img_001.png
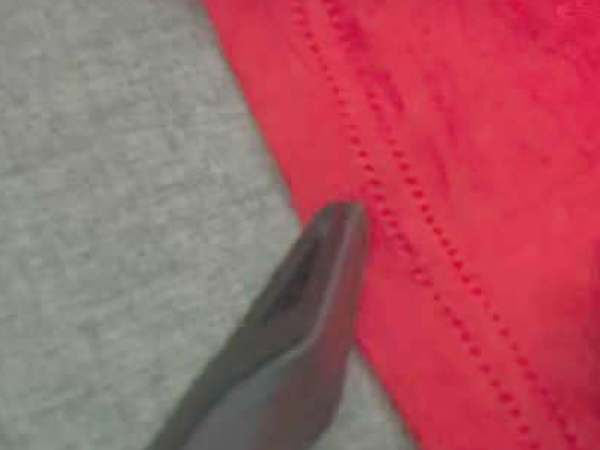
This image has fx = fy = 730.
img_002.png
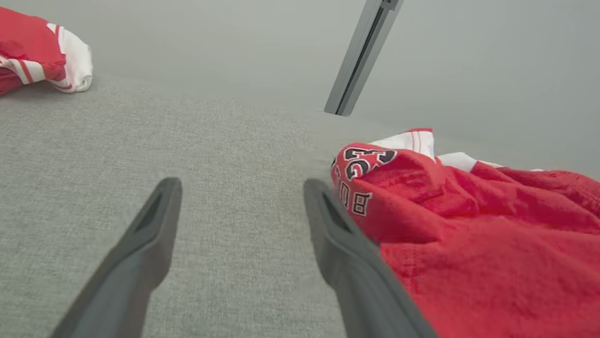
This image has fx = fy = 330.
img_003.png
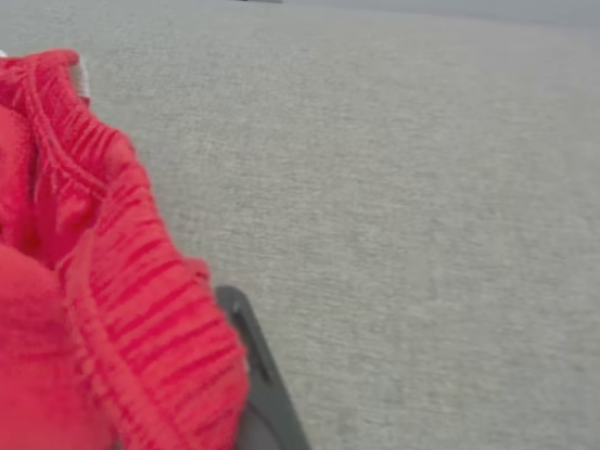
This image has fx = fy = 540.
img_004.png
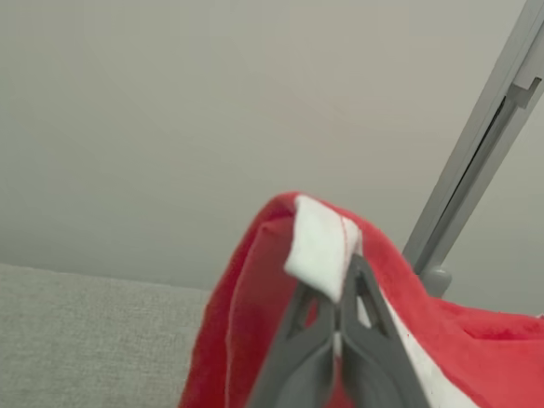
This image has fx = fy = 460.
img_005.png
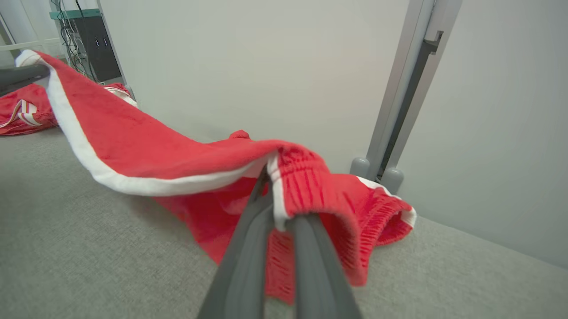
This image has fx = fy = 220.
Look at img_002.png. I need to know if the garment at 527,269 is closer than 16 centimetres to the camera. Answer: No.
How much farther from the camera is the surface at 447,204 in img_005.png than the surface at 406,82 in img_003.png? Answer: 8.0 centimetres.
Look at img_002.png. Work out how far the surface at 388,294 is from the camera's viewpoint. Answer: ~6.9 centimetres.
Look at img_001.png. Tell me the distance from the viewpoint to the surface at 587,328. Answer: ~9.8 centimetres.
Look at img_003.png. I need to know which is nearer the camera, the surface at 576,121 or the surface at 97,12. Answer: The surface at 576,121.
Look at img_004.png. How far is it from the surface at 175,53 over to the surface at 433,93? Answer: ~25.5 centimetres.
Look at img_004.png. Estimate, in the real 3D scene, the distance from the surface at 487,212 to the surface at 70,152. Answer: ~47.2 centimetres.
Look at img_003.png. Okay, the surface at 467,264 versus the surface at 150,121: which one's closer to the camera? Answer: The surface at 467,264.
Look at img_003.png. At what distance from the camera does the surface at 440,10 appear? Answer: ~61.3 centimetres.
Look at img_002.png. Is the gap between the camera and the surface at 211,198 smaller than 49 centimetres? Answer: Yes.
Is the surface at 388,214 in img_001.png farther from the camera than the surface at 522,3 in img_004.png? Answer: No.
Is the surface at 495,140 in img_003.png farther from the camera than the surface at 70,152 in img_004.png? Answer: No.
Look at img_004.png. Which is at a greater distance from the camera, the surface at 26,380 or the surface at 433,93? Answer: The surface at 433,93.
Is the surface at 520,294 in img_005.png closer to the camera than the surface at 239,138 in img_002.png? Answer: Yes.
